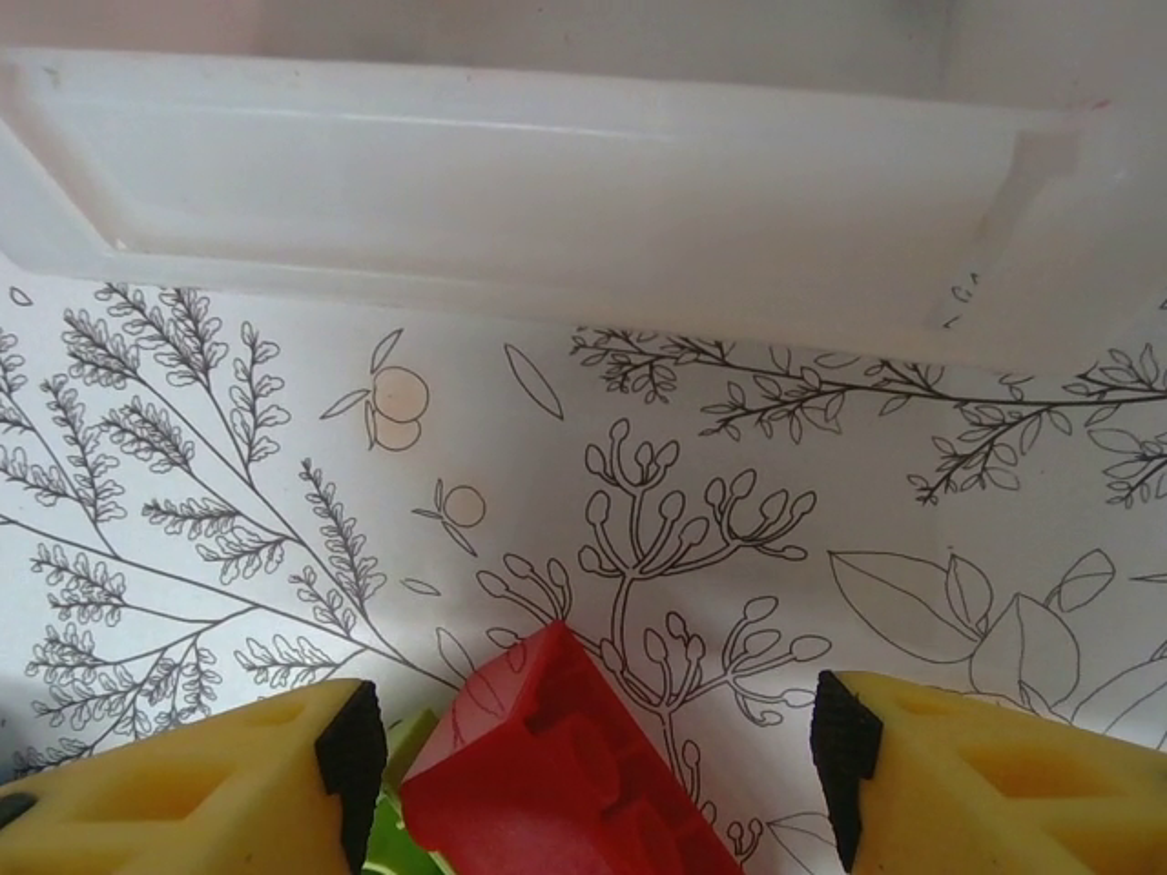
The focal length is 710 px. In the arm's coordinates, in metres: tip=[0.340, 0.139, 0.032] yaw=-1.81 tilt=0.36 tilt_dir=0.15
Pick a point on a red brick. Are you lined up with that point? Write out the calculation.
Red brick: at (549, 775)
Going straight down, the gripper lands at: (600, 699)
Gap right in the picture ≈ -0.005 m
Gap up in the picture ≈ -0.004 m
Picture right, in the arm's axes = (cos(yaw), sin(yaw)) = (cos(-1.81), sin(-1.81)) = (-0.237, -0.972)
Picture up, in the arm's axes = (-sin(yaw), cos(yaw)) = (0.972, -0.237)
Move = gap right × picture right + gap up × picture up = -0.005 × (-0.237, -0.972) + (-0.004) × (0.972, -0.237) = (-0.003, 0.006) m
New position = tip + move = (0.340, 0.139) + (-0.003, 0.006) = (0.337, 0.145) m
Length of the move = √((-0.003)² + 0.006²) = 0.007 m
Lined up (within 0.02 m)? 0.007 < 0.02, so yes
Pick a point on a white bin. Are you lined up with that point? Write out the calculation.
White bin: at (549, 183)
Going straight down, the gripper lands at: (600, 699)
Gap right in the picture ≈ -0.001 m
Gap up in the picture ≈ 0.062 m
Picture right, in the arm's axes = (cos(yaw), sin(yaw)) = (cos(-1.81), sin(-1.81)) = (-0.237, -0.972)
Picture up, in the arm's axes = (-sin(yaw), cos(yaw)) = (0.972, -0.237)
Move = gap right × picture right + gap up × picture up = -0.001 × (-0.237, -0.972) + 0.062 × (0.972, -0.237) = (0.061, -0.014) m
New position = tip + move = (0.340, 0.139) + (0.061, -0.014) = (0.401, 0.125) m
Length of the move = √(0.061² + (-0.014)²) = 0.063 m
Lined up (within 0.02 m)? 0.063 ≥ 0.02, so no
